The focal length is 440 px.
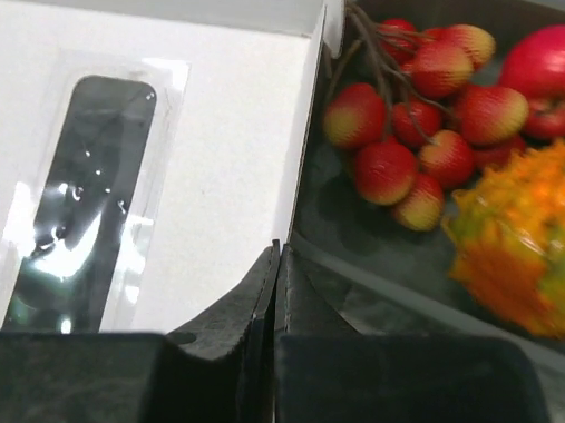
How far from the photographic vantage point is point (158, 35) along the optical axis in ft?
0.74

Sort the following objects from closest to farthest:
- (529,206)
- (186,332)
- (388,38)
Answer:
(186,332) < (529,206) < (388,38)

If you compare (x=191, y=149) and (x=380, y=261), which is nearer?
(x=191, y=149)

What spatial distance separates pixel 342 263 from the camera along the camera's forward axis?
22.8 centimetres

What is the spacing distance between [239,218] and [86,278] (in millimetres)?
76

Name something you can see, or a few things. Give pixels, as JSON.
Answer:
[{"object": "unprinted clear window", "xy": [77, 207]}]

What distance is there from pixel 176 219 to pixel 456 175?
18.3cm

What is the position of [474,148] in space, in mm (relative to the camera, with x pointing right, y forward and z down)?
(128, 287, -42)

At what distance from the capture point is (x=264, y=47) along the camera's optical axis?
21.8 cm

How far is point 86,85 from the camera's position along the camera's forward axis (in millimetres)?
223

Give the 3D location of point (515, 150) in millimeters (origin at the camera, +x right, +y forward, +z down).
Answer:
(151, 278, -39)

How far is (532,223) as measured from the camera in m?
0.20

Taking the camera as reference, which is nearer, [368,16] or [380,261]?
[380,261]

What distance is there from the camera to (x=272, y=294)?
4.01 inches

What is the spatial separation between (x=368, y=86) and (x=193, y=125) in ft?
0.39

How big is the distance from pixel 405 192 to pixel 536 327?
9.8cm

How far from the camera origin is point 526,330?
0.734 ft

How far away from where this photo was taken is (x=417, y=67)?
11.04 inches
